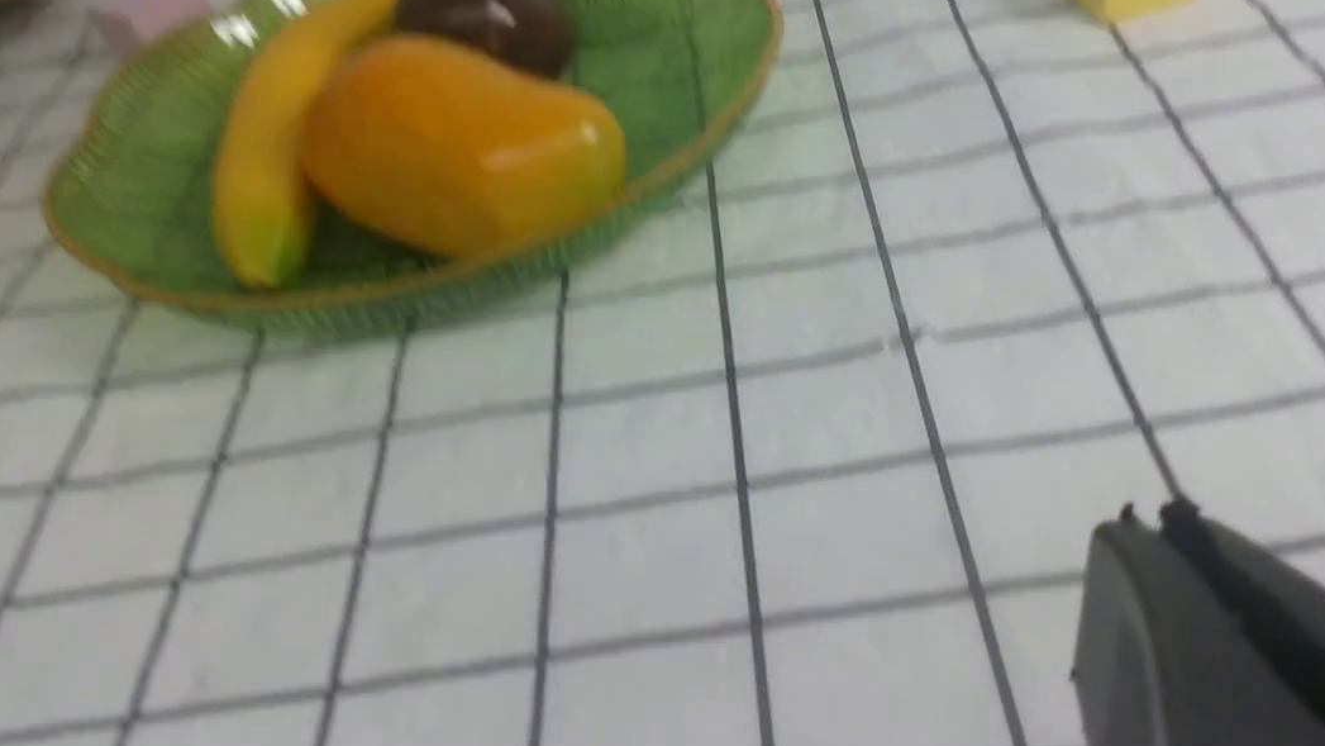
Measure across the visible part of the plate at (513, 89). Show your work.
True size ~ 23.0 cm
Edge pixels: (59, 241), (775, 2)
Size in the image = sqrt((775 - 59)**2 + (241 - 2)**2) = 755 px
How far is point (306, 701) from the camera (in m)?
0.255
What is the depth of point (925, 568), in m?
0.250
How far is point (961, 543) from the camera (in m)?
0.253
